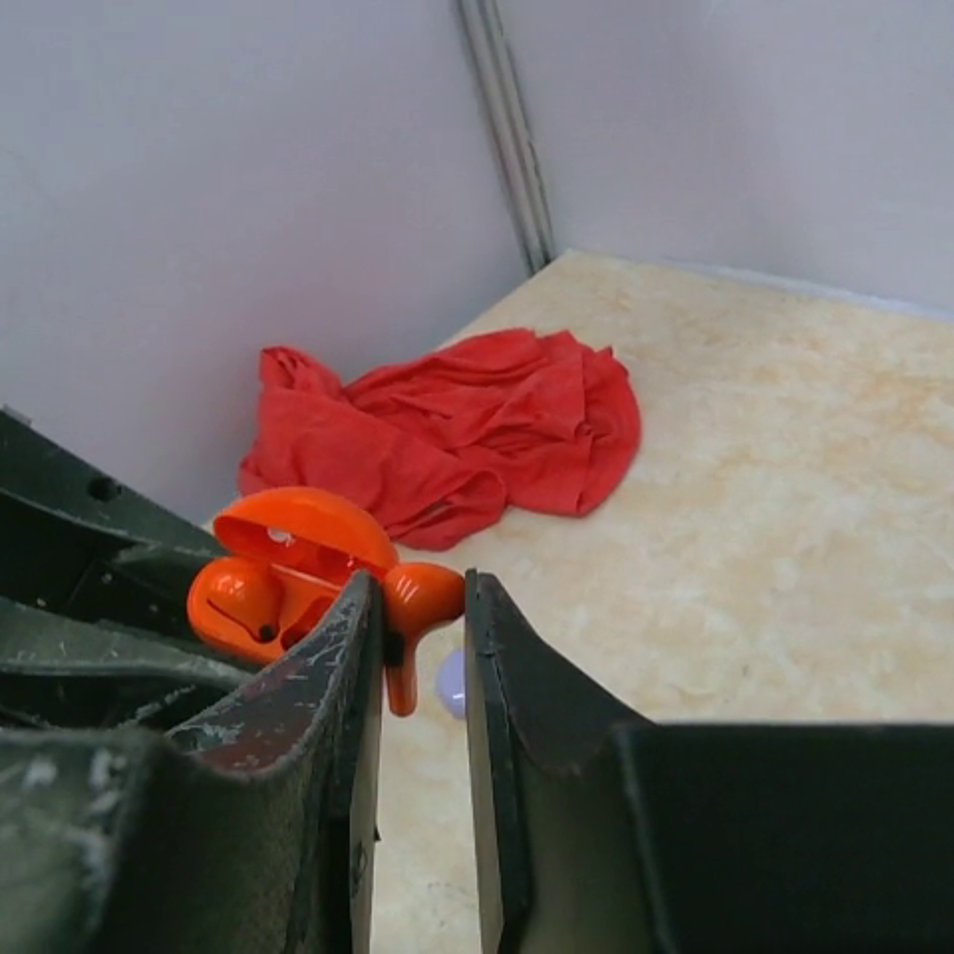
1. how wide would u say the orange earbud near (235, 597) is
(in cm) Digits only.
2.1
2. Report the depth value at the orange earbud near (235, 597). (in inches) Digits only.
7.0
